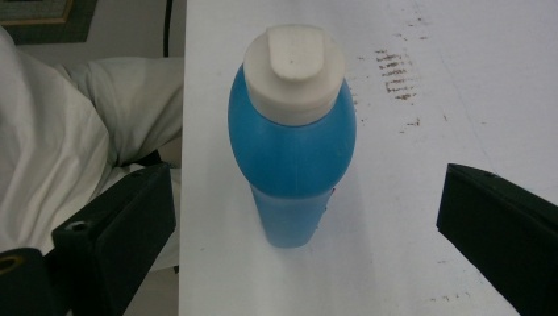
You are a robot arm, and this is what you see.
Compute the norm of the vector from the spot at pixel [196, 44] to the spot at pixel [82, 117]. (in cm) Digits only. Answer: 19.8
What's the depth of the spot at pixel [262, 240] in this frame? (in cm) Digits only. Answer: 25.2
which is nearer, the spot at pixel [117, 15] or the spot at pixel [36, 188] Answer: spot at pixel [36, 188]
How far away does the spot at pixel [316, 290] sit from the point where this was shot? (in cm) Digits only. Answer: 23.5
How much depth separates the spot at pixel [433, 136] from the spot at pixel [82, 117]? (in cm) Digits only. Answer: 10.2
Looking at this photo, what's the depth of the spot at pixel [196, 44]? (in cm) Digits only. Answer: 34.4
